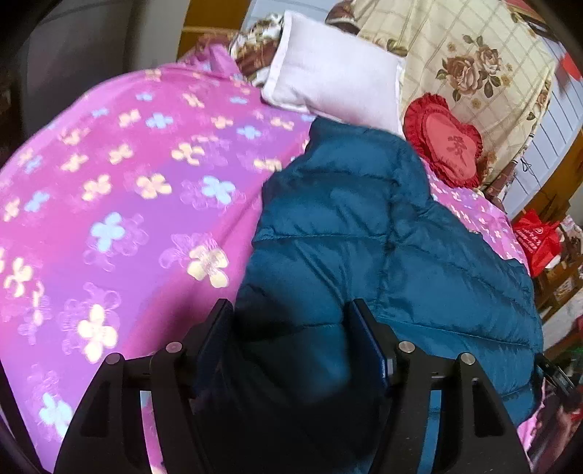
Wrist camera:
depth check: the pink flowered bedspread @ column 127, row 182 vs point column 396, row 249, which is farther
Reply in plain English.

The pink flowered bedspread @ column 127, row 182 is deeper.

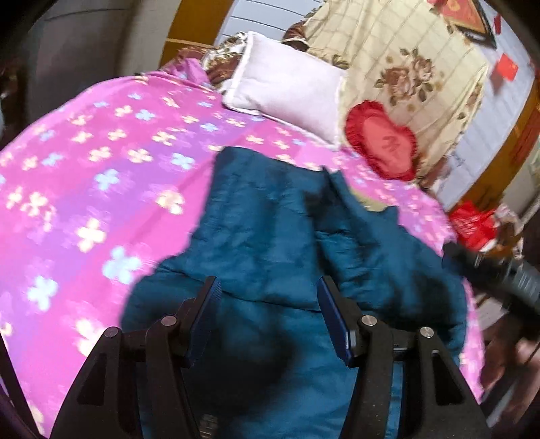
depth check: point column 323, row 295 vs point column 154, row 220, which is farther
Reply in plain English.

Point column 154, row 220 is deeper.

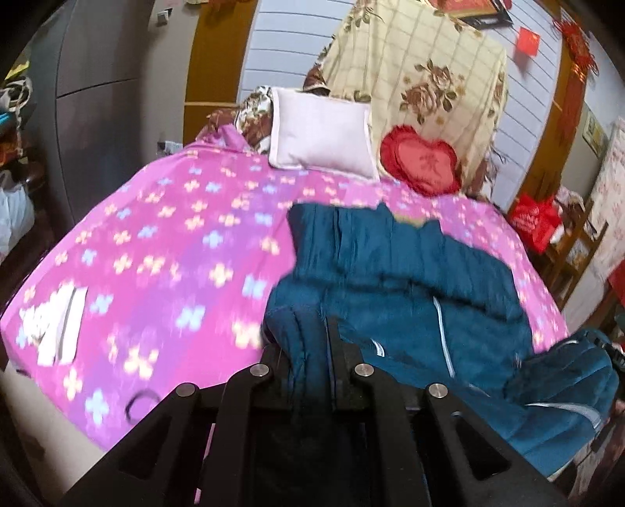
depth check: the pink flowered bedspread @ column 156, row 242 vs the red heart cushion @ column 421, row 160, which is farther
Reply in plain English.

The red heart cushion is deeper.

